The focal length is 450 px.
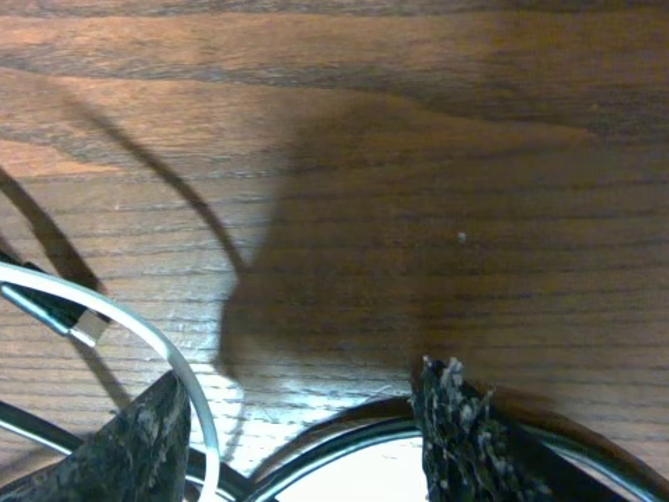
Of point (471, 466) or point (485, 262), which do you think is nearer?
point (471, 466)

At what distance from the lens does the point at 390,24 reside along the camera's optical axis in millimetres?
94

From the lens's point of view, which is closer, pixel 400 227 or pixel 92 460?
pixel 92 460

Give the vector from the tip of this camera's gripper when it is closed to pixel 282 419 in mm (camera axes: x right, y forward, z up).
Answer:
(-4, 15, -7)

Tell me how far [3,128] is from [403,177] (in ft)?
0.332

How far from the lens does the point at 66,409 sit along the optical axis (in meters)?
0.117

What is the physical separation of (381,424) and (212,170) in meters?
0.071

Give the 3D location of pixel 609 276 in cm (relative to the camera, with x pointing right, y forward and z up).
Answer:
(5.5, 9.6, -0.5)

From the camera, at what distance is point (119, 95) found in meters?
0.103

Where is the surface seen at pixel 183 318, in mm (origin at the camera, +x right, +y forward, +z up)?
(-38, 109, -17)

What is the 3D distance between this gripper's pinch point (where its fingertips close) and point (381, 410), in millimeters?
23

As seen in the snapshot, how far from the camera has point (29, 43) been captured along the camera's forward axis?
104 mm

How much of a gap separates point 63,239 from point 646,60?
134 millimetres

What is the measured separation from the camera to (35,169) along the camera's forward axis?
10.8 cm

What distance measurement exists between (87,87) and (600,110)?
11.2 cm

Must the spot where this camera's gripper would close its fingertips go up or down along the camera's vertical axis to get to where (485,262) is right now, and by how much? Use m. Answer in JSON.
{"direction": "up", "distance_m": 0.032}

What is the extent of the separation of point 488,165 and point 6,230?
0.395ft

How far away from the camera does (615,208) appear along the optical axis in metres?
0.094

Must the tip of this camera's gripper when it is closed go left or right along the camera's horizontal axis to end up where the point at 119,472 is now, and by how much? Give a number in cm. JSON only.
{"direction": "left", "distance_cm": 2.2}

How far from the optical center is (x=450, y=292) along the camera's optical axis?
101mm

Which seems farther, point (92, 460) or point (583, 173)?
point (583, 173)

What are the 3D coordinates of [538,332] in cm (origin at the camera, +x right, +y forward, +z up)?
(4.3, 10.0, -1.7)

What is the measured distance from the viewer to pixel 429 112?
0.096m

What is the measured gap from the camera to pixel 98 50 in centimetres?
10.2

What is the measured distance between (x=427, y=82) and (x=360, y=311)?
5.1cm
